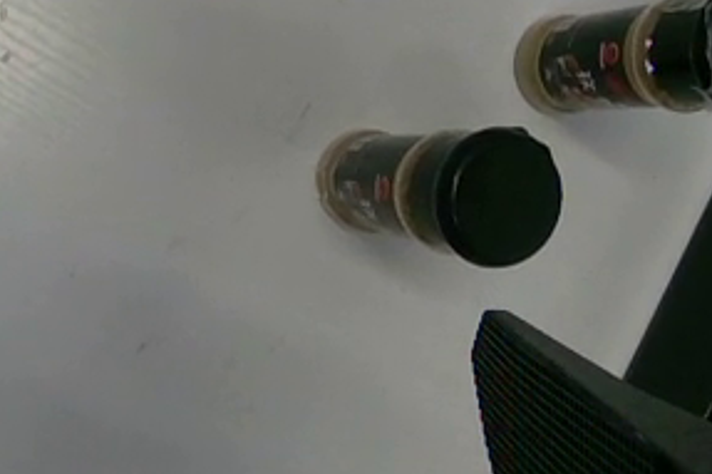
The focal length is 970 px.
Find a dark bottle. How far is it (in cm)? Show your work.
Pixel: (475, 194)
Edge pixels: (439, 132), (439, 249)
Size in pixels = 249 - 132 = 117 px
Real size ≈ 3.5 cm
Depth = focal length · real size / size in pixels = 970 · 3.5 / 117 = 29.0 cm
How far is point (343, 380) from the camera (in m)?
0.378
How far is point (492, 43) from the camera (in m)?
0.383
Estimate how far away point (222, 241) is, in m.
0.361
